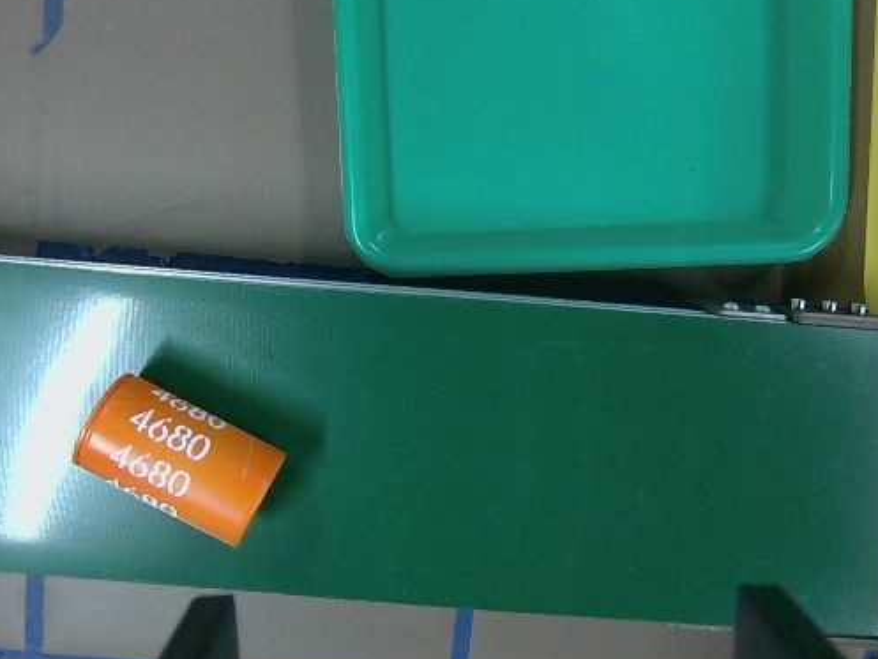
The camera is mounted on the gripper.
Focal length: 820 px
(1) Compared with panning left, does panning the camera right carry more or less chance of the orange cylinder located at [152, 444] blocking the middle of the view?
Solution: less
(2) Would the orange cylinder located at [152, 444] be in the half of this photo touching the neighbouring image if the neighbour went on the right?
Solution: no
